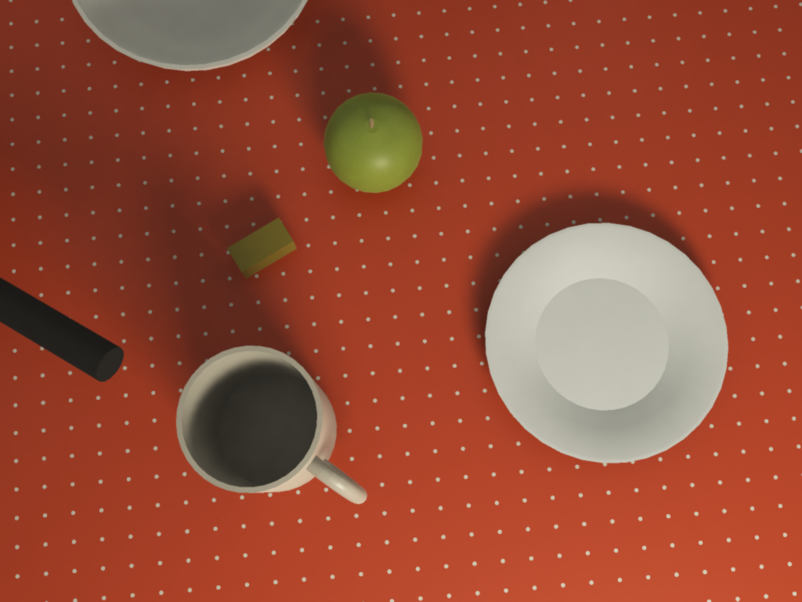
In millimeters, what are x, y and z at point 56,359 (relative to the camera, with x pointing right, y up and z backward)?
(-235, -40, -647)

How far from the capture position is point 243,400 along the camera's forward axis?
2.092ft

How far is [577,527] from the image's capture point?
0.62m

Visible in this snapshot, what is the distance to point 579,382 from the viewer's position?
0.64m

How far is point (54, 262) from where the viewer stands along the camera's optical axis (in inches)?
26.00

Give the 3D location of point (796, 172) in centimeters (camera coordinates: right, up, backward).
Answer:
(28.0, 9.1, -67.2)

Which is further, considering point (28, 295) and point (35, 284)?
point (35, 284)

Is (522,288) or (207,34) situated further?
(207,34)

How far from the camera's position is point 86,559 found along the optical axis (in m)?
0.62

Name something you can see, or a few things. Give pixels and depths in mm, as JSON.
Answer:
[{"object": "block", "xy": [261, 248], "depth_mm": 641}]

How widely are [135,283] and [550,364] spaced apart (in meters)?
0.29

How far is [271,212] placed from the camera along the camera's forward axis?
0.67 meters

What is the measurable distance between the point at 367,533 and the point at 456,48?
0.35 meters

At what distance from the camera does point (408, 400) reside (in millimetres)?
641

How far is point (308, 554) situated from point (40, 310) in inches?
9.12

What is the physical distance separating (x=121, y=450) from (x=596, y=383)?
0.32 metres

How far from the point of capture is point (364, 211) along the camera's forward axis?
2.188 ft

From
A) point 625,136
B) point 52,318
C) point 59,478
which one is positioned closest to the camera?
point 52,318
